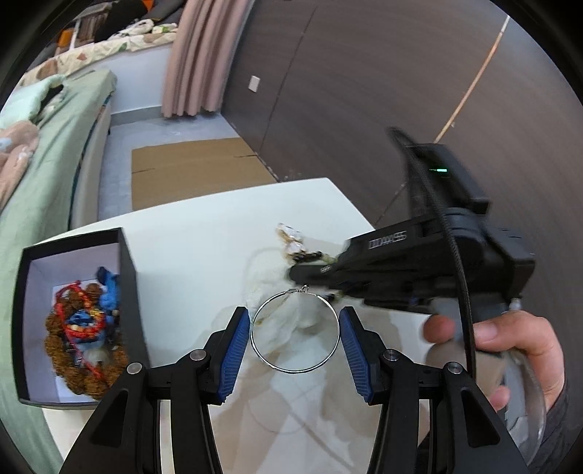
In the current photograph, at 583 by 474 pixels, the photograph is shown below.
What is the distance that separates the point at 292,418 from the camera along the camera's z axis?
139 mm

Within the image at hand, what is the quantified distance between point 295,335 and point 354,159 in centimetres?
65.9

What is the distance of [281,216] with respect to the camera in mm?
265

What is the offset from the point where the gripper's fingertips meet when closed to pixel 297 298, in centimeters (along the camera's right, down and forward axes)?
(0.4, 0.6, 7.1)

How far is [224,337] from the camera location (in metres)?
0.091

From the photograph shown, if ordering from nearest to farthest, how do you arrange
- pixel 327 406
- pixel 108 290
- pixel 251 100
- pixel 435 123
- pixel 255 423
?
pixel 108 290, pixel 255 423, pixel 327 406, pixel 435 123, pixel 251 100

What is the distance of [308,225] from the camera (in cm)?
27.1

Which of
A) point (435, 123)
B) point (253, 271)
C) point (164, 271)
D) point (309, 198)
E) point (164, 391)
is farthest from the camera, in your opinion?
point (435, 123)

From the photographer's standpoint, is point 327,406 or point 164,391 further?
point 327,406

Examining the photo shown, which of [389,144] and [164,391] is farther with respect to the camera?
[389,144]

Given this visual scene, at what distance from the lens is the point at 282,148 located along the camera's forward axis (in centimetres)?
95.7

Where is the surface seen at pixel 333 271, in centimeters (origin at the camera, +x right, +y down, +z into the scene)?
(2.8, 1.3, 15.5)

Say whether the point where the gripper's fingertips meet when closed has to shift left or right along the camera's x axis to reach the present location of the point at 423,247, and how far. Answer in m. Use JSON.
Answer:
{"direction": "right", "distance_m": 0.064}

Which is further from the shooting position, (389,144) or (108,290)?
(389,144)

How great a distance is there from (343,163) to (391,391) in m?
0.769

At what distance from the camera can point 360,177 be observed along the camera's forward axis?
684 mm

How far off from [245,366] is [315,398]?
6.3cm

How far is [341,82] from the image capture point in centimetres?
60.2

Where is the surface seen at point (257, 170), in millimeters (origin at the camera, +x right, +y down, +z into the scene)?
(-179, -413, 1057)

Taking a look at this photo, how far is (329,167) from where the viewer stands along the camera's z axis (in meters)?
0.778

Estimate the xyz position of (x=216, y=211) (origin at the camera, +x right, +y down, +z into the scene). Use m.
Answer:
(-0.085, -0.047, 0.236)

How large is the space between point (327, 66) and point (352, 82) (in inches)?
5.76

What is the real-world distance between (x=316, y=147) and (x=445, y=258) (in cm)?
81.1

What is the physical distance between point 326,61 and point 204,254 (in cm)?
85.6

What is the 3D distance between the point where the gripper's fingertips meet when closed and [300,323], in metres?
0.065

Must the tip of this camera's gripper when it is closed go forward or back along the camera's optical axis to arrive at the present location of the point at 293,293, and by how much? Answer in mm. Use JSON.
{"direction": "forward", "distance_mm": 71}

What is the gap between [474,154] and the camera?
0.378 m
